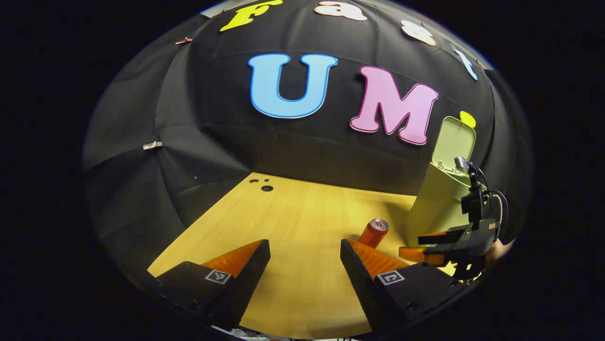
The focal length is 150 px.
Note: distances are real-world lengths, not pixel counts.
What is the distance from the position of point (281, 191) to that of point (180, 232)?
632 millimetres

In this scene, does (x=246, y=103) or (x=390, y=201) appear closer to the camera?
(x=246, y=103)

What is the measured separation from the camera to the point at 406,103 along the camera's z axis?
1.430 ft

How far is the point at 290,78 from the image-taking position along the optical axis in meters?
0.46

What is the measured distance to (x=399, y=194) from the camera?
2.253ft

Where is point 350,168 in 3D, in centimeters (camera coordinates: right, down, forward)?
(20.8, -3.2, 64.5)

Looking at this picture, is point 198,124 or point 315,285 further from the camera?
point 198,124

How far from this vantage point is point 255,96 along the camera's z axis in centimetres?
50.3

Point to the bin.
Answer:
(435,204)

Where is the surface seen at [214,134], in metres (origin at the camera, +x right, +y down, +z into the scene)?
(-0.423, -0.219, 0.609)

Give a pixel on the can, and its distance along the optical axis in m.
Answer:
(373, 232), 0.324 m

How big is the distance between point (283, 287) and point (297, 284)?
3.3cm

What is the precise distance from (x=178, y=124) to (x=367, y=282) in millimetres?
823

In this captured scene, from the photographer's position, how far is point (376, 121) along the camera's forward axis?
50.4 cm

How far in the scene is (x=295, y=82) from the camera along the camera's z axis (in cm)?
46.9

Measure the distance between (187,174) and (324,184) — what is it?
0.69 metres

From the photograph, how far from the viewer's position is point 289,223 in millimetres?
468

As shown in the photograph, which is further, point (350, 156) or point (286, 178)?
point (286, 178)

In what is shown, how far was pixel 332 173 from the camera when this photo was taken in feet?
2.21

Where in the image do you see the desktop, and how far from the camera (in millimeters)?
(293, 213), 517 millimeters
